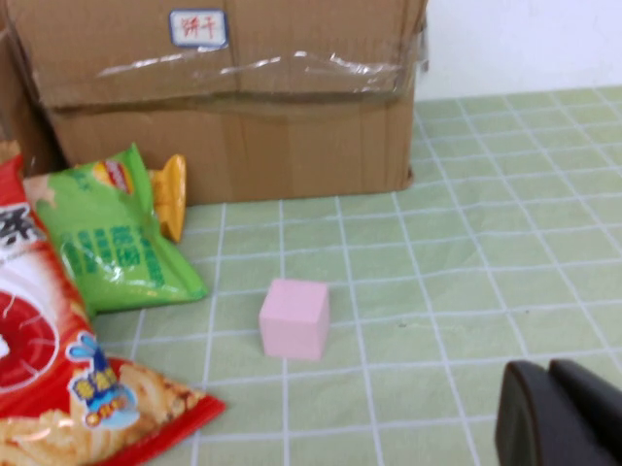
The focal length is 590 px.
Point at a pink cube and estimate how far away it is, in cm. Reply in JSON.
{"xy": [294, 316], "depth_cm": 35.3}
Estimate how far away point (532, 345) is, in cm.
37.8
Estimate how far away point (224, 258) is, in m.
0.458
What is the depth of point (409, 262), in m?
0.446
